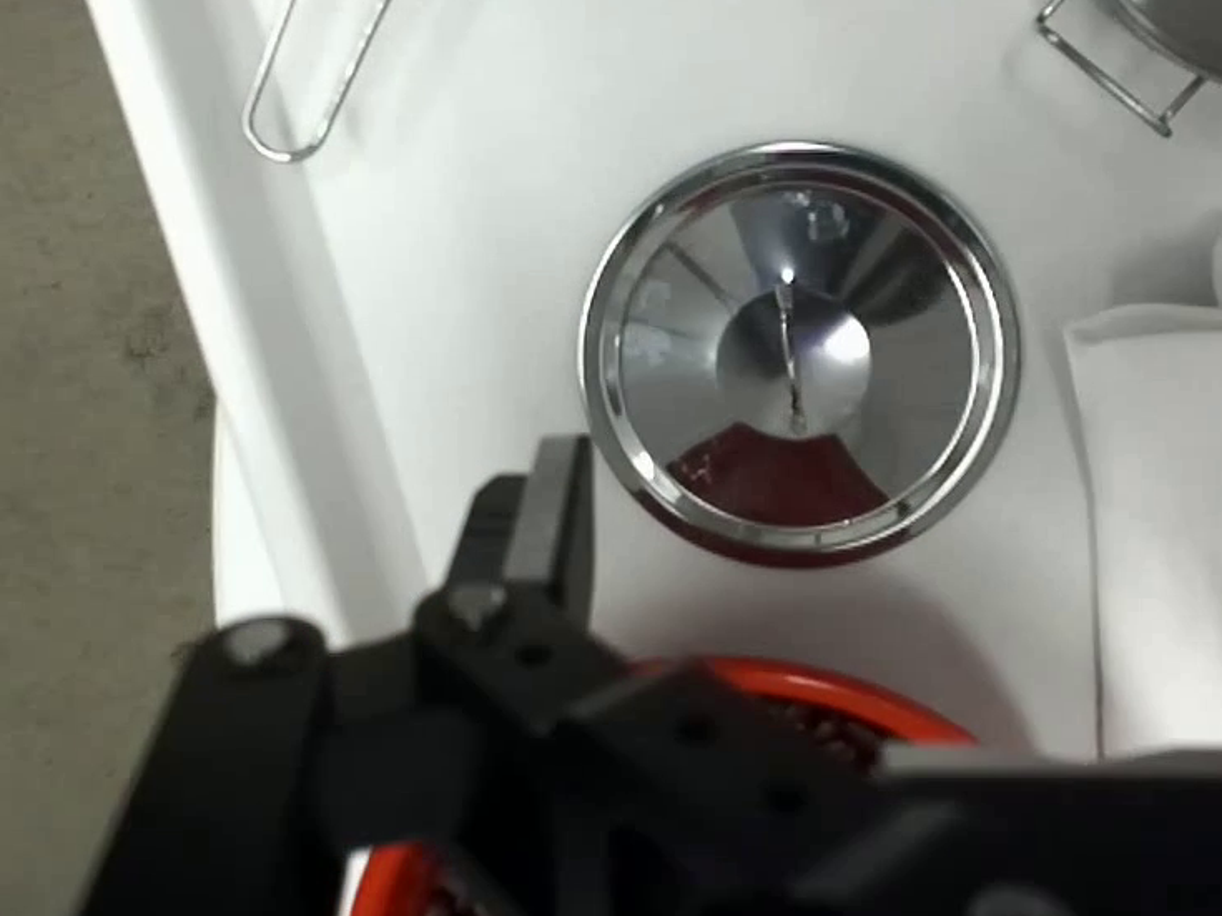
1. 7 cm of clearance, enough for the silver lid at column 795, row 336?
No
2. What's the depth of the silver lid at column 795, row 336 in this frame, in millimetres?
277
